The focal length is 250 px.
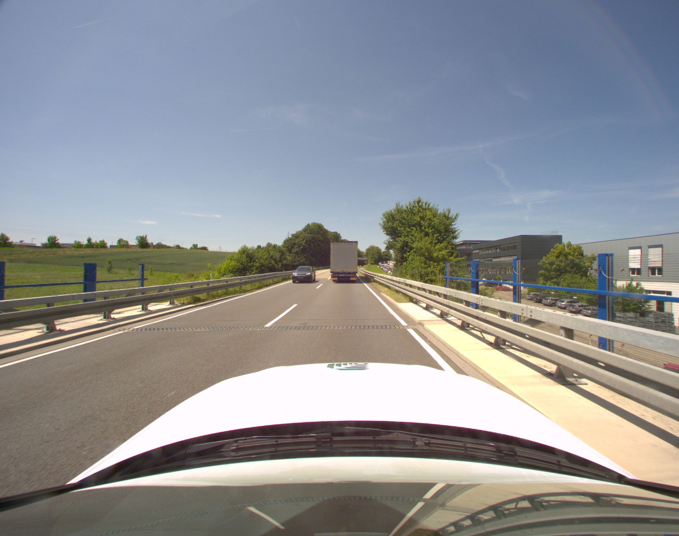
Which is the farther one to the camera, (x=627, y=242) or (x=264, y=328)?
(x=627, y=242)

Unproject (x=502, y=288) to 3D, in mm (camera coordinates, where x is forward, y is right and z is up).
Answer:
(63566, 39554, -5515)

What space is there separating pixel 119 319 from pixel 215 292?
19.3ft

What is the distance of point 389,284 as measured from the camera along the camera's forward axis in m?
14.5

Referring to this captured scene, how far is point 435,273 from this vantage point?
2155 cm

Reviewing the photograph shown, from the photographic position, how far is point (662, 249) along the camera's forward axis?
42.6 meters

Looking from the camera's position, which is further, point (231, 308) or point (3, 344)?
point (231, 308)

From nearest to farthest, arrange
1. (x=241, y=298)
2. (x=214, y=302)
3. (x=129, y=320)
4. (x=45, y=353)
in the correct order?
(x=45, y=353) → (x=129, y=320) → (x=214, y=302) → (x=241, y=298)

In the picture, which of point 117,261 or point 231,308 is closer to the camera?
point 231,308

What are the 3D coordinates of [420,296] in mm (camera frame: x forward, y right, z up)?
(8512, 2542, -979)

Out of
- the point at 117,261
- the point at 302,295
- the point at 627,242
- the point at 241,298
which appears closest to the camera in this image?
the point at 241,298

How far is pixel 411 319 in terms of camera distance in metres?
6.99

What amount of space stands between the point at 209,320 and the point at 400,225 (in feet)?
79.3

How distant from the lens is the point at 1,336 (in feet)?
17.5

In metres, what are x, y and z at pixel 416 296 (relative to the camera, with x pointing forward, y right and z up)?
(8.91, 2.52, -1.03)

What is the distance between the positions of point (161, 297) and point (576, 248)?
69.5 metres

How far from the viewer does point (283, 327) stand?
639 cm

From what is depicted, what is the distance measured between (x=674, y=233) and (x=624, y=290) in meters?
62.6

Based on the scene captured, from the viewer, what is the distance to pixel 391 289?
1418cm

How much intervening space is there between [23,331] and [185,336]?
3.64 m

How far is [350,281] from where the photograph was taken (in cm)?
2524

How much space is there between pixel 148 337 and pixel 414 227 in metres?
26.8

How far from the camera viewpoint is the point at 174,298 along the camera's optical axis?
32.0 ft
